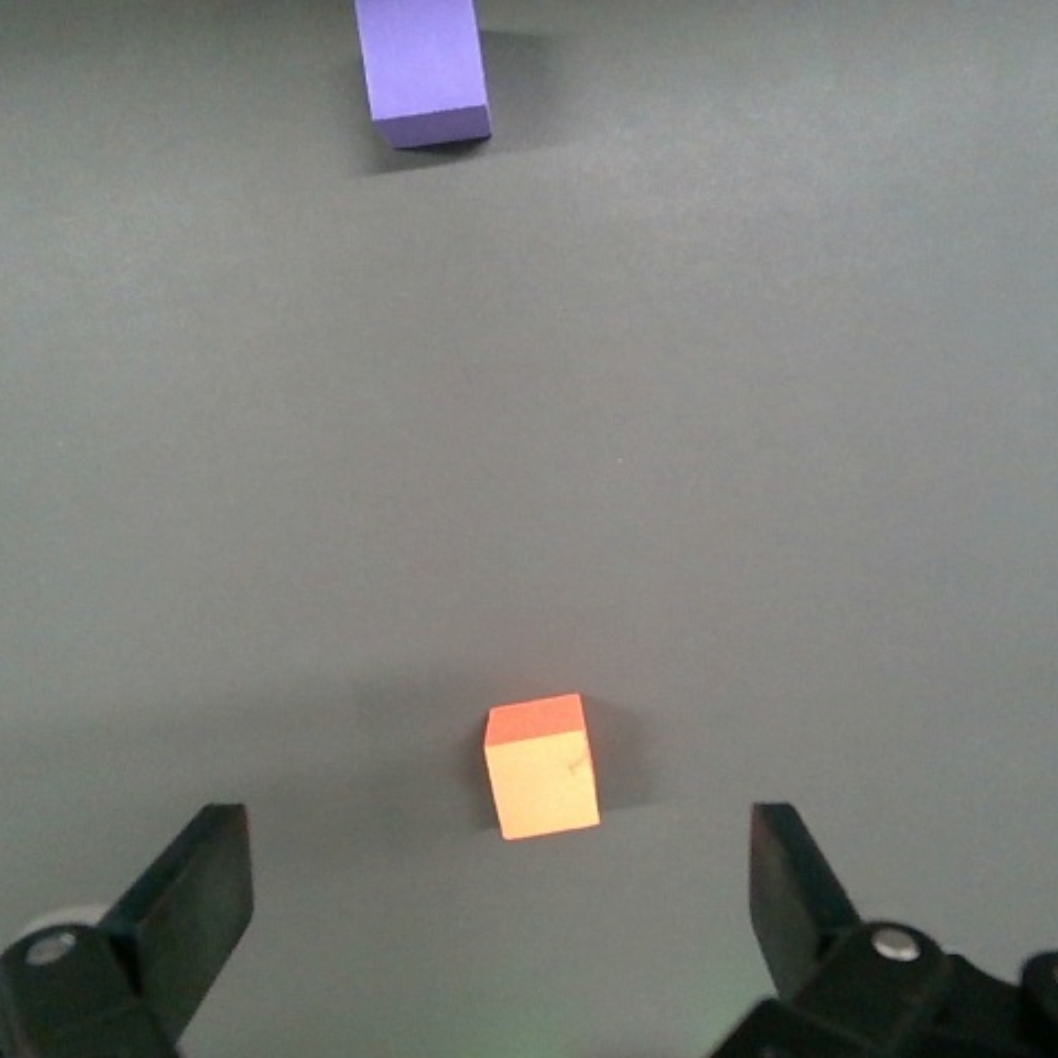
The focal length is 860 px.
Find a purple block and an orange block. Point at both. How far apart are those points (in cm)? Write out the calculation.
Purple block: at (424, 73), depth ≈ 44.5 cm
Orange block: at (545, 770), depth ≈ 51.2 cm
Offset across the image ≈ 38.9 cm
Depth offset = 51.2 − 44.5 = 6.7 cm
Total distance = √(offset across the image² + depth offset²) = √(38.9² + 6.7²) = 39.5 cm
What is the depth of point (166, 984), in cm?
12.2
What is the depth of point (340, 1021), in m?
0.610
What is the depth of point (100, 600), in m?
0.556
